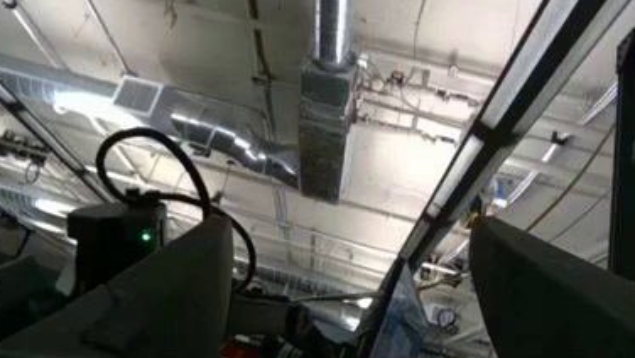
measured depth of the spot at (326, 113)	134.9 in
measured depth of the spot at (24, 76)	148.9 in
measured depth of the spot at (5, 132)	196.4 in
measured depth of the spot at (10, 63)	149.4 in
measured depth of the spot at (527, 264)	3.4 in
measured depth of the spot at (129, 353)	2.4 in
